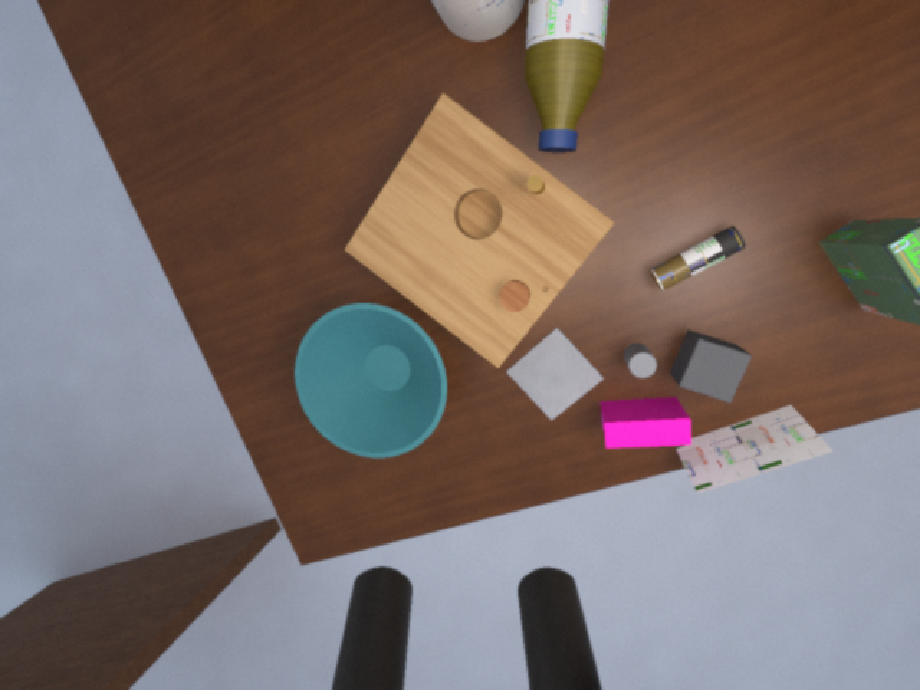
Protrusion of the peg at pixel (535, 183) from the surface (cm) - 3.2 cm
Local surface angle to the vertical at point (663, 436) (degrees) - 90 degrees
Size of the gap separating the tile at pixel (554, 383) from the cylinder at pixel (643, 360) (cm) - 2.5 cm
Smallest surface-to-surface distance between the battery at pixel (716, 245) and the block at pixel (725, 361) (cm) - 4.2 cm
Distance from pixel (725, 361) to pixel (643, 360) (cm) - 6.1 cm
